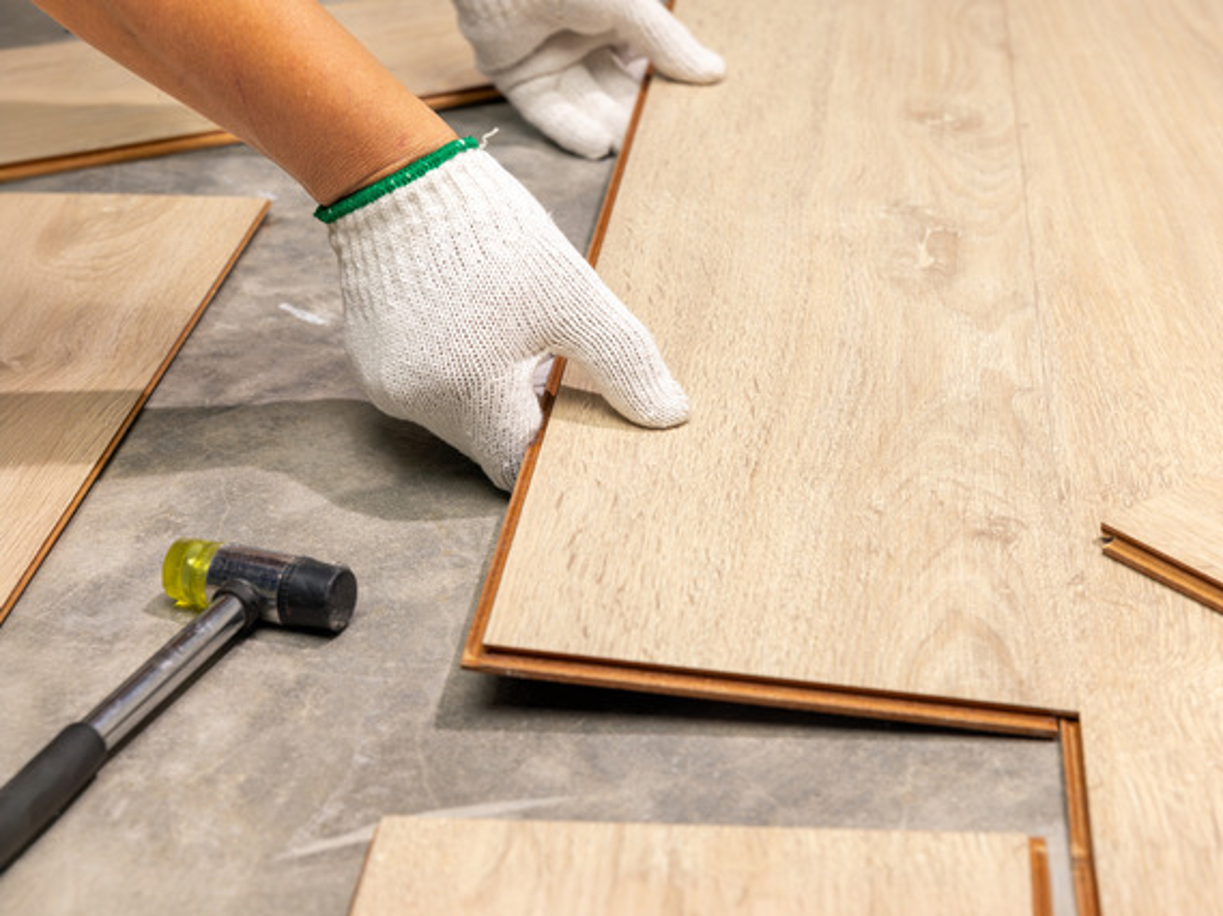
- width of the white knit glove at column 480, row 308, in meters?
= 0.092
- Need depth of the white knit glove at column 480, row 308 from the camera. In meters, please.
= 0.818
